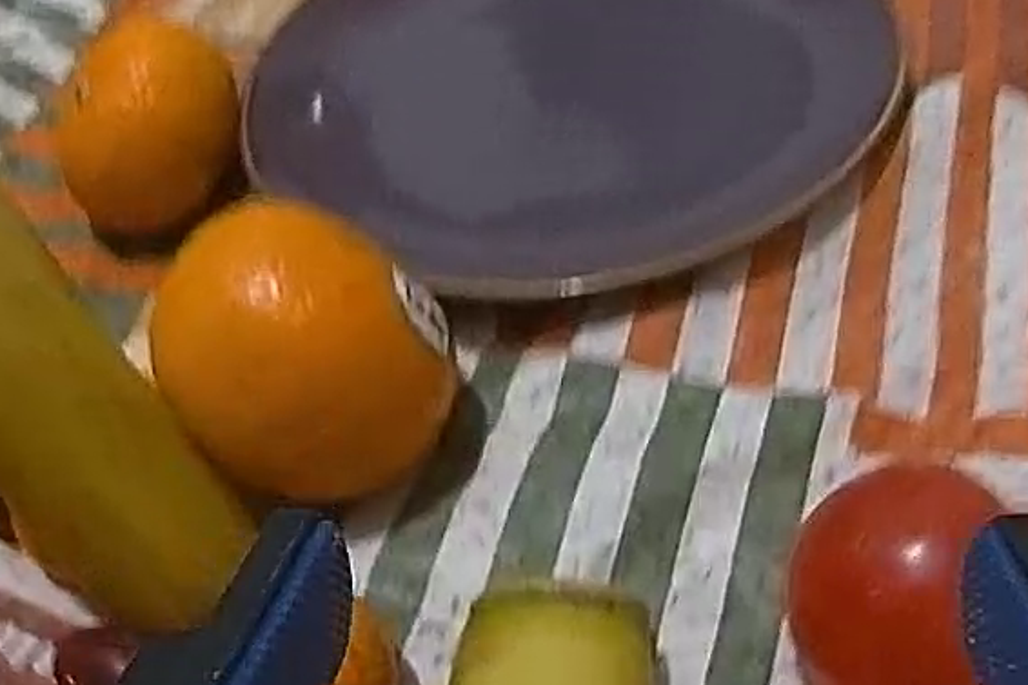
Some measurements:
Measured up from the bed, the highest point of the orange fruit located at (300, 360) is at 0.06 m.
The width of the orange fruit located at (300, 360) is 0.07 m.
